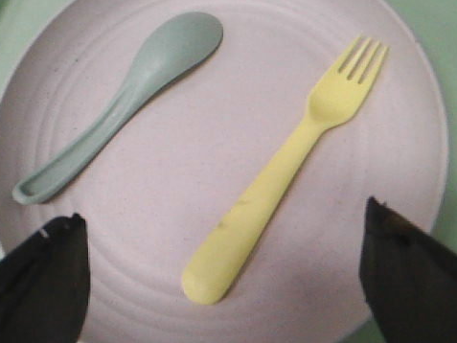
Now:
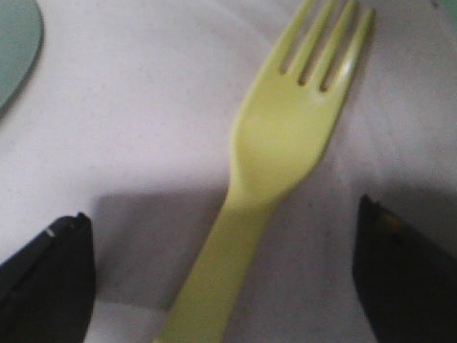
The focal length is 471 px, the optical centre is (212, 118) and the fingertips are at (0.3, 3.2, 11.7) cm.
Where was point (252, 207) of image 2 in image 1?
[314, 129]
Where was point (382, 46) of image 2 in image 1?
[392, 65]
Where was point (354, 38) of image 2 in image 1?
[377, 60]
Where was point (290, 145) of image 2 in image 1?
[339, 104]
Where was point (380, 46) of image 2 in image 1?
[391, 65]
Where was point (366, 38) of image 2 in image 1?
[383, 61]
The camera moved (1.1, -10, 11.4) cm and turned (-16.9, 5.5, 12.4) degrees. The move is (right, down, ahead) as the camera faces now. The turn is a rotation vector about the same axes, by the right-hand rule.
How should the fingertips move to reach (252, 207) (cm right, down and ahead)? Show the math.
Same point in image 1: (314, 129)
Lens distortion: small
With the camera's turn undone = (314, 129) rotated by (16.9, -5.5, -12.4) degrees = (256, -30)
Shift in y = -30 − 207 = -237 px
Pixels from centre = -30 − 118 = -148 px
Depth = (focal length × move down − pixels from centre × move ahead) ÷ shift = (471 × (-10) − (-148) × 11.4) ÷ (-237) = (-4710 − (-1687.2)) ÷ (-237) = -3022.8 ÷ (-237) = 12.8 cm
Right of the camera = (x − centre x) × depth ÷ focal length = (252 − 212) × 12.8 ÷ 471 = 1.1 cm
Down from the camera = (y − centre y) × depth ÷ focal length = (207 − 118) × 12.8 ÷ 471 = 2.4 cm
Offset = (right, down, depth) − fingertips = (1.1, 2.4, 12.8) − (0.3, 3.2, 11.7) = (0.8, -0.8, 1.1) cm
Would the fingertips close on that exact spot? maybe
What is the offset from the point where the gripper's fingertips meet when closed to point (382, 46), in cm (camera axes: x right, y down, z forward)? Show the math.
Same point in image 1: (392, 65)
Lens distortion: small
With the camera's turn undone = (392, 65) rotated by (16.9, -5.5, -12.4) degrees = (324, -116)
Shift in y = -116 − 46 = -162 px
Pixels from centre = -116 − 118 = -234 px
Depth = (focal length × move down − pixels from centre × move ahead) ÷ shift = (471 × (-10) − (-234) × 11.4) ÷ (-162) = (-4710 − (-2667.6)) ÷ (-162) = -2042.4 ÷ (-162) = 12.6 cm
Right of the camera = (x − centre x) × depth ÷ focal length = (382 − 212) × 12.6 ÷ 471 = 4.5 cm
Down from the camera = (y − centre y) × depth ÷ focal length = (46 − 118) × 12.6 ÷ 471 = -1.9 cm
Offset = (right, down, depth) − fingertips = (4.5, -1.9, 12.6) − (0.3, 3.2, 11.7) = (4.2, -5.1, 0.9) cm
Would the fingertips close on that exact spot? no
